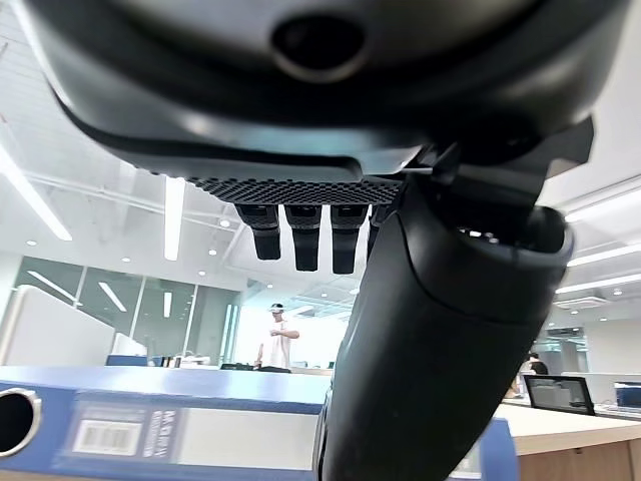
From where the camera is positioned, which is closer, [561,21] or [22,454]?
[561,21]

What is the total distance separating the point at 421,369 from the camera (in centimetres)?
6.3

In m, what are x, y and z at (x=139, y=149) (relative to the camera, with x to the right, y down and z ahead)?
(-0.038, -0.020, 0.060)

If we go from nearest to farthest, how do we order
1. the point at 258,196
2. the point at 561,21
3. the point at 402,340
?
the point at 561,21 < the point at 402,340 < the point at 258,196

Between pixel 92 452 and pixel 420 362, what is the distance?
9.49 inches

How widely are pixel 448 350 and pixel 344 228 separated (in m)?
0.094

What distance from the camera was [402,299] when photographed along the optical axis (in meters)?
0.063

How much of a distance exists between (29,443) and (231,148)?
259 mm

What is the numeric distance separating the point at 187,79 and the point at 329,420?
0.290 ft

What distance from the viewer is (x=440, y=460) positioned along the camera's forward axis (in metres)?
0.070

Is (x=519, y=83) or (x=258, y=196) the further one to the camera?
(x=258, y=196)

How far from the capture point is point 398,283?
63 mm

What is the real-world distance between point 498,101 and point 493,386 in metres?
0.054

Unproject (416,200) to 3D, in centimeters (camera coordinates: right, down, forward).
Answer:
(1.7, -1.0, 6.1)

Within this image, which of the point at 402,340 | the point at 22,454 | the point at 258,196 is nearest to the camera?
the point at 402,340

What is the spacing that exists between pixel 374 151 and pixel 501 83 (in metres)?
0.024

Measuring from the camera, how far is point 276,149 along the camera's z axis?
6.2cm

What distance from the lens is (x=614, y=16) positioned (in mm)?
41

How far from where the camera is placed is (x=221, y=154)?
6.2 cm

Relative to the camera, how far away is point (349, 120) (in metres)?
0.055

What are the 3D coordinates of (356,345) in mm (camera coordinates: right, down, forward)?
(5, 23, 76)

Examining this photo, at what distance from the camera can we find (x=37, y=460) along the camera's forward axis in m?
0.186
